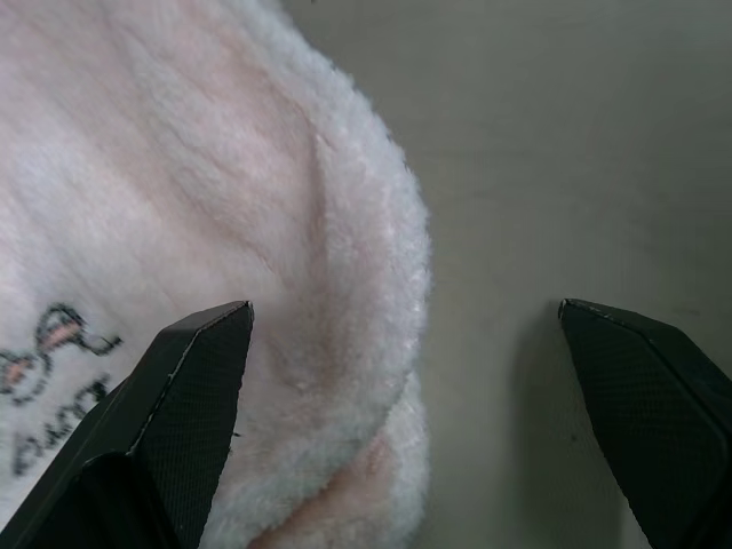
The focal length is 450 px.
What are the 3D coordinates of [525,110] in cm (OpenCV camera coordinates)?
(4.5, -4.7, 12.5)

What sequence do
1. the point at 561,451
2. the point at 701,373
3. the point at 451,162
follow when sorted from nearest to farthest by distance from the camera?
the point at 701,373
the point at 561,451
the point at 451,162

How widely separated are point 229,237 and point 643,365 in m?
0.088

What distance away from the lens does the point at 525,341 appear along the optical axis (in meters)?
0.103

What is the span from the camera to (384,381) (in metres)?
0.098

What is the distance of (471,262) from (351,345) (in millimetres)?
36

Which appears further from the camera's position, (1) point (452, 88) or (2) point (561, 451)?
(1) point (452, 88)

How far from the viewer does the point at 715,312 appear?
98mm

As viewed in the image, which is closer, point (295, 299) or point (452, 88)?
point (295, 299)

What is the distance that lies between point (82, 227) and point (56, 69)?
0.048 meters

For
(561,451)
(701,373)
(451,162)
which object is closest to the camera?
(701,373)

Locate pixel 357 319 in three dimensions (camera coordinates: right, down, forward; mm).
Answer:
(-2, 9, 100)

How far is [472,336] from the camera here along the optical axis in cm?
10.4

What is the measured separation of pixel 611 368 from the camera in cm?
8.1

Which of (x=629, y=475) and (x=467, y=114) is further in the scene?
(x=467, y=114)

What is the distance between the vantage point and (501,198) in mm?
115

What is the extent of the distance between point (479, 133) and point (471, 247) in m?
0.035

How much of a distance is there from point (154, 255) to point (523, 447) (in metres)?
0.096

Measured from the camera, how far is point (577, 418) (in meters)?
0.096

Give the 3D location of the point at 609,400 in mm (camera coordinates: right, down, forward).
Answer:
(45, 23, 82)

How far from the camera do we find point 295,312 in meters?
0.101

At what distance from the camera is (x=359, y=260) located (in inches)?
3.93

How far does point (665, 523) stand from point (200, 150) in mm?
115
